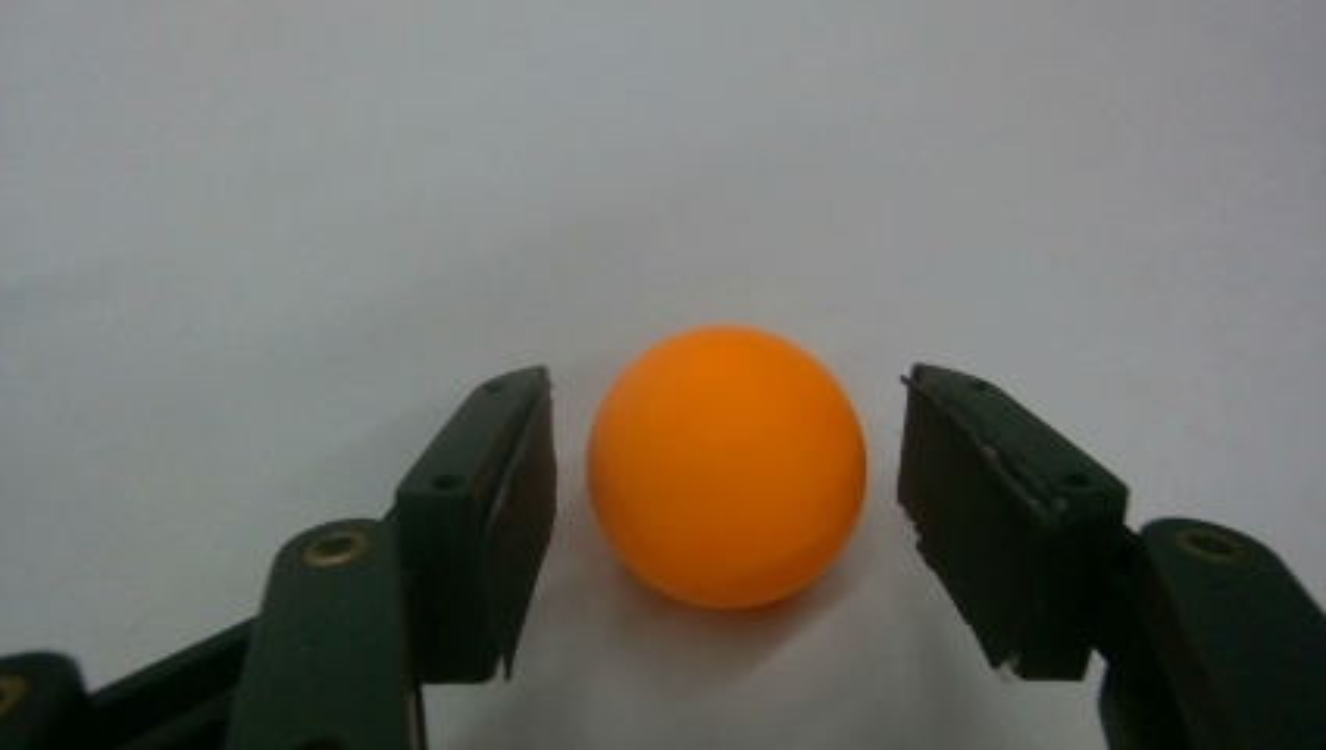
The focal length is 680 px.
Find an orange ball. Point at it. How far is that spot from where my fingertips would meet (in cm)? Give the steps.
Where the fingertips would meet: pixel (721, 420), depth ≈ 11.4 cm
Orange ball: pixel (723, 439), depth ≈ 8.4 cm
Forward = object depth - fingertip depth = 8.4 - 11.4 = -3.0 cm
Right of the fingertips ≈ -0.2 cm
Down from the fingertips ≈ 0.0 cm
Straight-line distance = √(forward² + right² + down²) = √((-3.0)² + (-0.2)² + 0.0²) = 3.0 cm
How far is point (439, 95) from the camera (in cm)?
16.8
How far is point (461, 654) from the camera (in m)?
0.068
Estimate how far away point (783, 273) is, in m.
0.146
